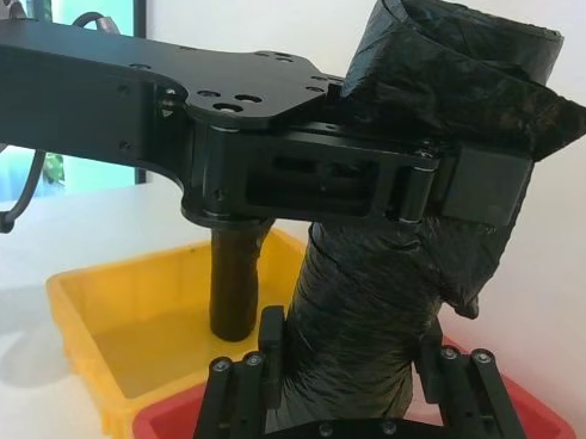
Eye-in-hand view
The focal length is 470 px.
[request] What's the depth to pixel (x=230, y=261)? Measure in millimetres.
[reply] Around 427 millimetres
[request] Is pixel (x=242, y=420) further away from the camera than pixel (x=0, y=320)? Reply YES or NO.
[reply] NO
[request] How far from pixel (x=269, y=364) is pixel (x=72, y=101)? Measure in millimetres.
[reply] Around 93 millimetres
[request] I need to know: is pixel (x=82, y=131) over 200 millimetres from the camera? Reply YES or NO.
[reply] NO
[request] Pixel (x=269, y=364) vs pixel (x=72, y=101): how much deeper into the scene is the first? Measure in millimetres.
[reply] Around 34 millimetres
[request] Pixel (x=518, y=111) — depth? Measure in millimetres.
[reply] Around 98 millimetres
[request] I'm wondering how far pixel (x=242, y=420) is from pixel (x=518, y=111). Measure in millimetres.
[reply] Around 104 millimetres
